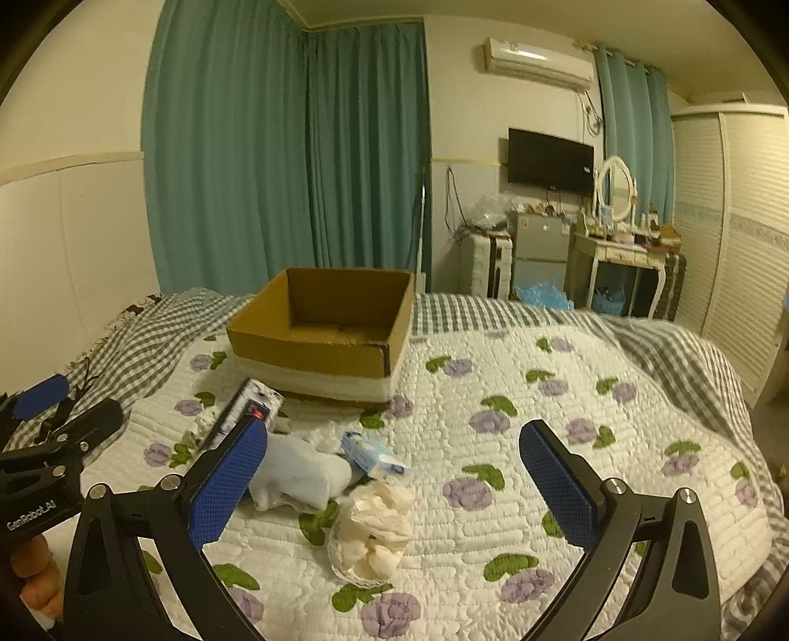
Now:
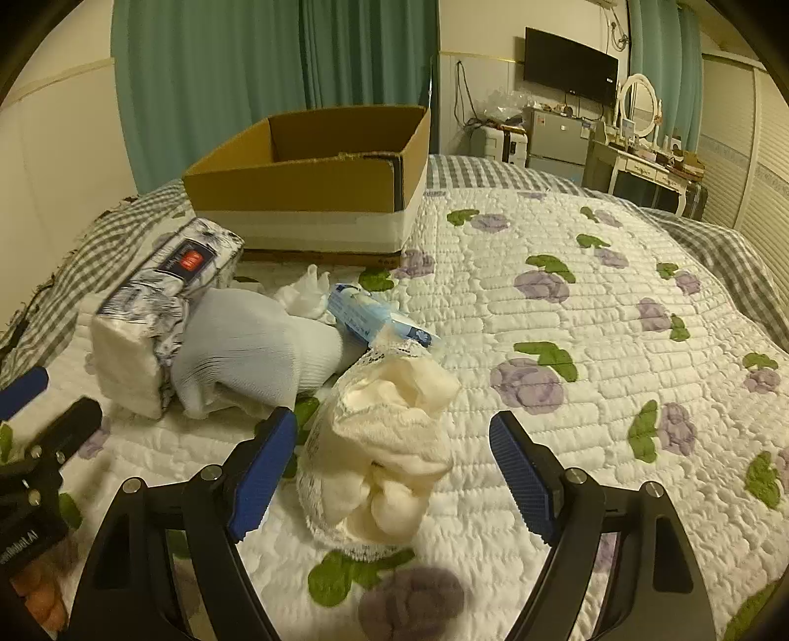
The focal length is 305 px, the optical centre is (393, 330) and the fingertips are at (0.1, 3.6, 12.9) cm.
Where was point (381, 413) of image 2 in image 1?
[374, 511]
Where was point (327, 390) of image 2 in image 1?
[344, 498]
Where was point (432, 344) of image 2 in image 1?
[405, 472]
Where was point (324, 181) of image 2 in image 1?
[335, 357]
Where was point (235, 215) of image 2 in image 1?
[270, 368]
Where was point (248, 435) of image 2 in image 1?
[295, 521]
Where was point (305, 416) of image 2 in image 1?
[330, 511]
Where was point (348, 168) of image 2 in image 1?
[352, 352]
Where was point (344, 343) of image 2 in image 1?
[352, 470]
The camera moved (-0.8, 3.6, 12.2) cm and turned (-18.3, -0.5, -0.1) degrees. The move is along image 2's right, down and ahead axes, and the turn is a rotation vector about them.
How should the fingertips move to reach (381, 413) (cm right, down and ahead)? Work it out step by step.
In image 1: (374, 511)
Lens distortion: too large to triangulate
Depth ≈ 10.6 cm
Right of the camera = (x − centre x) × depth ÷ focal length = (381 − 393) × 10.6 ÷ 305 = -0.4 cm
Down from the camera = (y − centre y) × depth ÷ focal length = (413 − 330) × 10.6 ÷ 305 = 2.9 cm
From the fingertips = (right, down, depth) − fingertips = (-0.4, 2.9, 10.6) − (0.1, 3.6, 12.9) = (-0.5, -0.7, -2.3) cm
Would the fingertips close on that exact spot? maybe
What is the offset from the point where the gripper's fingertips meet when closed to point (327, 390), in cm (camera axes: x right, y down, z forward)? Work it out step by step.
In image 1: (344, 498)
Lens distortion: too large to triangulate
Depth ≈ 16.2 cm
Right of the camera = (x − centre x) × depth ÷ focal length = (327 − 393) × 16.2 ÷ 305 = -3.5 cm
Down from the camera = (y − centre y) × depth ÷ focal length = (390 − 330) × 16.2 ÷ 305 = 3.2 cm
From the fingertips = (right, down, depth) − fingertips = (-3.5, 3.2, 16.2) − (0.1, 3.6, 12.9) = (-3.6, -0.4, 3.3) cm
Would the fingertips close on that exact spot? no
